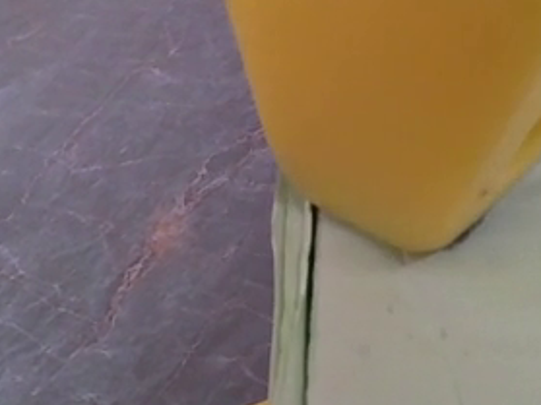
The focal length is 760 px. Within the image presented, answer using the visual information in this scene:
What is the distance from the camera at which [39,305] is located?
20.0cm

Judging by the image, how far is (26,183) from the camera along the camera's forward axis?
23.8cm

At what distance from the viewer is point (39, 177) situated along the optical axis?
240 millimetres

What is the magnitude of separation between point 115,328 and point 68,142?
0.083 m

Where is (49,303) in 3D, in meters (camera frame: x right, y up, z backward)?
(-0.055, -0.025, -0.200)

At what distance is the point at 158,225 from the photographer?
214 mm

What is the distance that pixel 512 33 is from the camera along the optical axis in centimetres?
3.9

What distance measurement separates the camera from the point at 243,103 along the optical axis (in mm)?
249

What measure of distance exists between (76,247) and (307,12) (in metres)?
0.175

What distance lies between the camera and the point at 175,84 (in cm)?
26.5

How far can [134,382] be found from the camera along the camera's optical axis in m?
0.177

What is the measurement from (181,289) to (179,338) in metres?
0.015

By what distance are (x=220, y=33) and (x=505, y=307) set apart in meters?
0.245

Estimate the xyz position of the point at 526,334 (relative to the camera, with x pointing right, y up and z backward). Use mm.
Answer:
(18, -9, -52)

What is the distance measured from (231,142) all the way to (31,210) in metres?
0.061

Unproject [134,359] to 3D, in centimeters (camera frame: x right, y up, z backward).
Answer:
(-3.1, -3.6, -18.2)

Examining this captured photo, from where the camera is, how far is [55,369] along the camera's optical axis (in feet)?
0.605

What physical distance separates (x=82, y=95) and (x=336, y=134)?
0.229 m
